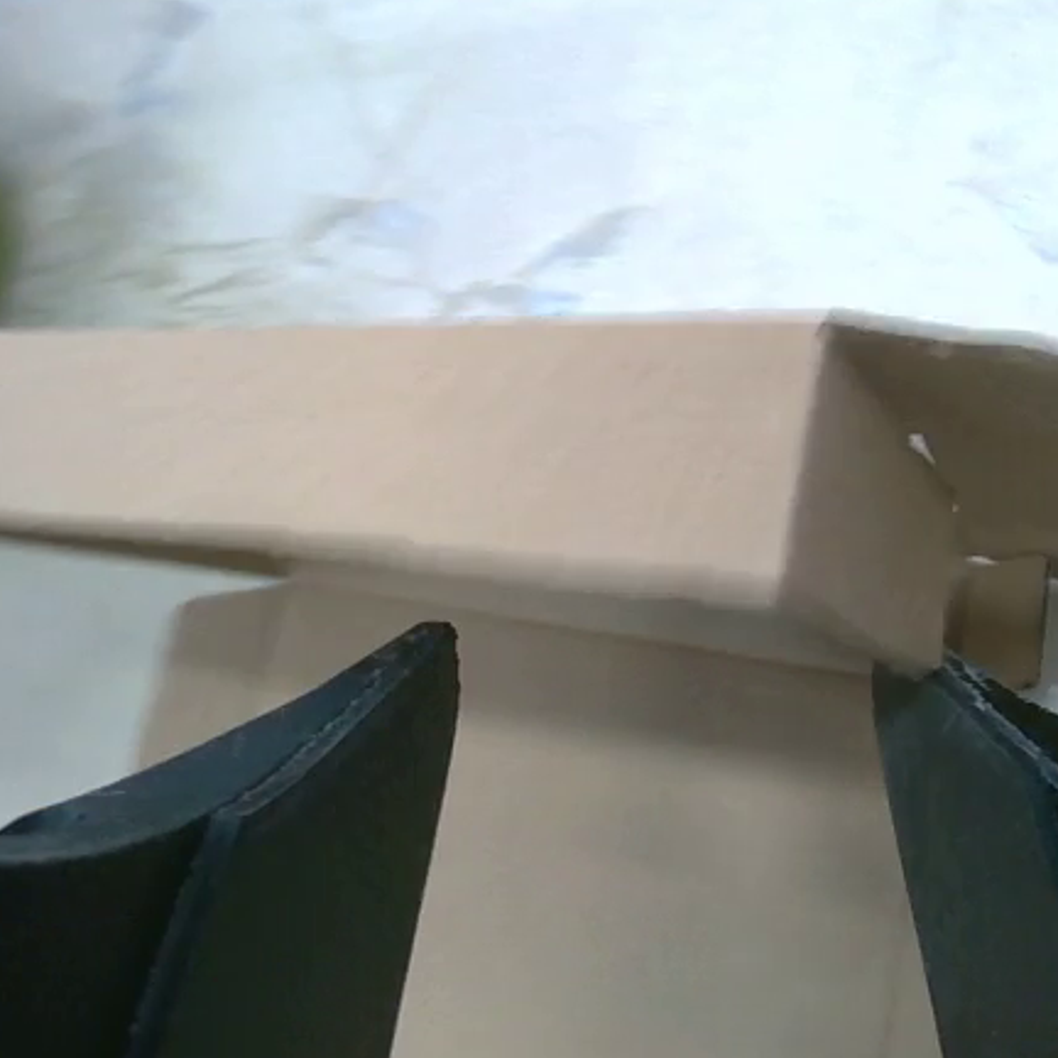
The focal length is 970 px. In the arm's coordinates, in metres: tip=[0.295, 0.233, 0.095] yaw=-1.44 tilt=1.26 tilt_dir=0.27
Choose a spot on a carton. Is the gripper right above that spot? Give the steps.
Carton: at (674, 525)
Going straight down, the gripper lands at: (659, 642)
Offset right in the image ≈ 0.023 m
Offset up in the image ≈ 0.000 m
Image right, in the arm's axes = (cos(yaw), sin(yaw)) = (cos(-1.44), sin(-1.44)) = (0.130, -0.991)
Image up, in the arm's axes = (-sin(yaw), cos(yaw)) = (0.991, 0.130)
Move = offset right * image right + offset up * image up = 0.023 * (0.130, -0.991) + 0.000 * (0.991, 0.130) = (0.003, -0.023) m
Target = tip + move = (0.295, 0.233) + (0.003, -0.023) = (0.298, 0.210) m
Distance to move = sqrt(0.003^2 + (-0.023)^2) = 0.023 m
Lined up (within 0.02 m)? 0.023 >= 0.02, so no
